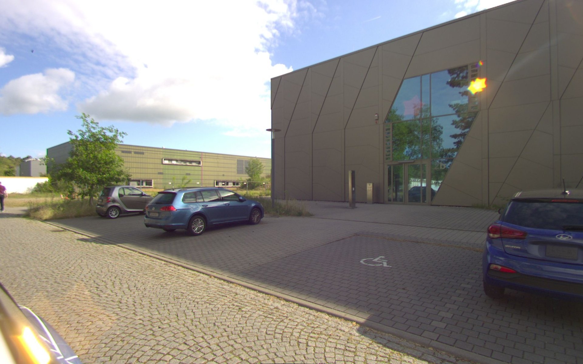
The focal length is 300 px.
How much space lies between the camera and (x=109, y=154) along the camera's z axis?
57.1ft

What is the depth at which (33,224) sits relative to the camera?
13.3m

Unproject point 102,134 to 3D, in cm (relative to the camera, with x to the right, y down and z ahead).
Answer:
(-1061, -263, 1746)

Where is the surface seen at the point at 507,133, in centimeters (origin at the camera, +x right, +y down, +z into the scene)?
(1078, -225, 1481)

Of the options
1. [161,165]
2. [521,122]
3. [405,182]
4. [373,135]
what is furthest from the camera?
[161,165]

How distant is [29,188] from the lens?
43955 mm

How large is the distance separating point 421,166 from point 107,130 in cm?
1850

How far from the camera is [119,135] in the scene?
58.5 ft

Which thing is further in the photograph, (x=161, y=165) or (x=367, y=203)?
(x=161, y=165)

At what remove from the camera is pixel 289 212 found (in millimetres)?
14243

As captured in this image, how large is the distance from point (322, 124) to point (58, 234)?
16.5 meters

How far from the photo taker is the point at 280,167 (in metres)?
24.5

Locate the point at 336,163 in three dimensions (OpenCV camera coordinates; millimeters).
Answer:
(3467, -1219, 21063)

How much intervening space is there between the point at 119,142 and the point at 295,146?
12.0 meters

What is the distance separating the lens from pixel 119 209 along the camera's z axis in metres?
14.9

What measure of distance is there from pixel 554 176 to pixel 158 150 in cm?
7382

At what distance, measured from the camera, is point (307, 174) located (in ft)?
74.3

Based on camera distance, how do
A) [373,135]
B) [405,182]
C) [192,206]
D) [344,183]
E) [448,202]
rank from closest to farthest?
[192,206]
[448,202]
[405,182]
[373,135]
[344,183]

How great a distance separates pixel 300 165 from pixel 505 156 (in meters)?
12.7

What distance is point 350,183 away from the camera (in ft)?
66.9

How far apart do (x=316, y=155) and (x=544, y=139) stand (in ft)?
41.7

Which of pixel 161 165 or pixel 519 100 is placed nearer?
pixel 519 100

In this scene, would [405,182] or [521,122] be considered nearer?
[521,122]
